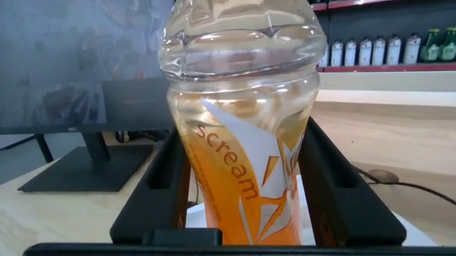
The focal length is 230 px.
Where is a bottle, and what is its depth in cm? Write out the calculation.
Location: (366, 43)
Endpoints: (364, 65), (367, 37)
Apparent size = sqrt((367 - 364)^2 + (65 - 37)^2) = 28 px
Real size ≈ 18.2 cm
Depth = focal length * real size / apparent size = 230 * 18.2 / 28 = 149.5 cm
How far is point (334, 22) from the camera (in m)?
1.725
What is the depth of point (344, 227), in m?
0.067
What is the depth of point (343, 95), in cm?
33.1
